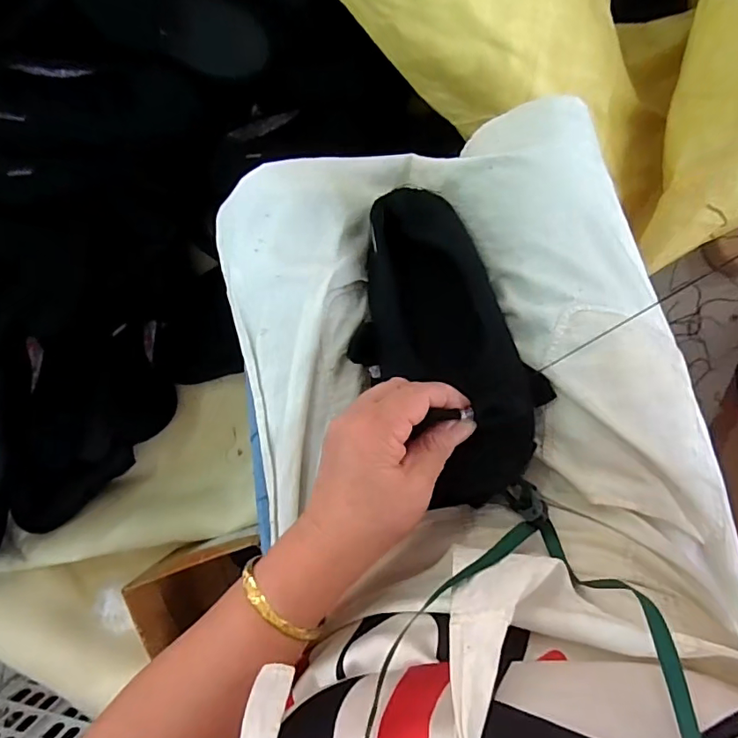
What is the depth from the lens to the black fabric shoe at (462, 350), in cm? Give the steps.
Edges: (372, 204), (519, 479)
Real size parallel to the image plane ≈ 21.7 cm
Apparent size = √((519 − 372)² + (479 − 204)²) = 312 px
Focal length ≈ 510 px
Depth = focal length × real size / apparent size = 510 × 21.7 / 312 = 35.5 cm
